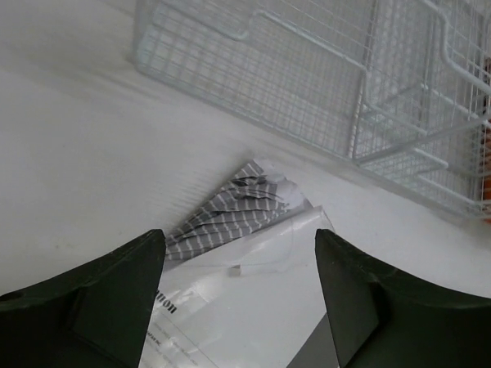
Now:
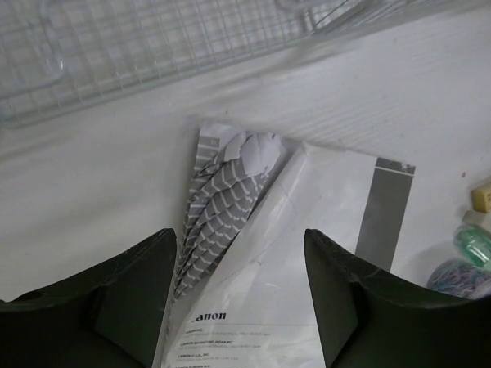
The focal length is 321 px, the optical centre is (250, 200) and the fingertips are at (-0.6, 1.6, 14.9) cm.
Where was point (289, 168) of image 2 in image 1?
[303, 215]
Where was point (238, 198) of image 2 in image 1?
[259, 208]
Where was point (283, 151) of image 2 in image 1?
[302, 207]
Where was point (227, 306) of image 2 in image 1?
[183, 302]
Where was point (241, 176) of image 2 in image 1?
[271, 194]
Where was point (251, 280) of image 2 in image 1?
[220, 292]
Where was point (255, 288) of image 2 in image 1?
[221, 299]
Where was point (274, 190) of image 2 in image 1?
[285, 222]
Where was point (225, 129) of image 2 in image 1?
[270, 168]
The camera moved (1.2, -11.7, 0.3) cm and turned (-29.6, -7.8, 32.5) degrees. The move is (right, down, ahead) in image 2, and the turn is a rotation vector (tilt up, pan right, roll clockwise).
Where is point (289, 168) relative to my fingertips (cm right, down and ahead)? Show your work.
In image 1: (303, 215)
Lens distortion: small
With the camera's turn undone = (303, 215) rotated by (29.6, 7.8, -32.5) degrees = (306, -9)
Shift in y = -9 − 168 = -177 px
Pixels from centre = -9 − 200 = -209 px
Depth = (focal length × move down − pixels from centre × move ahead) ÷ shift = (321 × (-11.7) − (-209) × 0.3) ÷ (-177) = (-3755.7 − (-62.7)) ÷ (-177) = -3693 ÷ (-177) = 20.9 cm
Right of the camera = (x − centre x) × depth ÷ focal length = (289 − 250) × 20.9 ÷ 321 = 2.5 cm
Down from the camera = (y − centre y) × depth ÷ focal length = (168 − 200) × 20.9 ÷ 321 = -2.1 cm
From the fingertips = (right, down, depth) − fingertips = (2.5, -2.1, 20.9) − (-0.6, 1.6, 14.9) = (3.1, -3.7, 6.0) cm
Is that point where the fingertips would close? no
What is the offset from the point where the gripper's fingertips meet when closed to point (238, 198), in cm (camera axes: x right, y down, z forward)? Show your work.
In image 1: (259, 208)
Lens distortion: small
With the camera's turn undone = (259, 208) rotated by (29.6, 7.8, -32.5) degrees = (258, 16)
Shift in y = 16 − 198 = -182 px
Pixels from centre = 16 − 200 = -184 px
Depth = (focal length × move down − pixels from centre × move ahead) ÷ shift = (321 × (-11.7) − (-184) × 0.3) ÷ (-182) = (-3755.7 − (-55.2)) ÷ (-182) = -3700.5 ÷ (-182) = 20.3 cm
Right of the camera = (x − centre x) × depth ÷ focal length = (238 − 250) × 20.3 ÷ 321 = -0.8 cm
Down from the camera = (y − centre y) × depth ÷ focal length = (198 − 200) × 20.3 ÷ 321 = -0.1 cm
From the fingertips = (right, down, depth) − fingertips = (-0.8, -0.1, 20.3) − (-0.6, 1.6, 14.9) = (-0.2, -1.7, 5.4) cm
Is that point where the fingertips would close? no
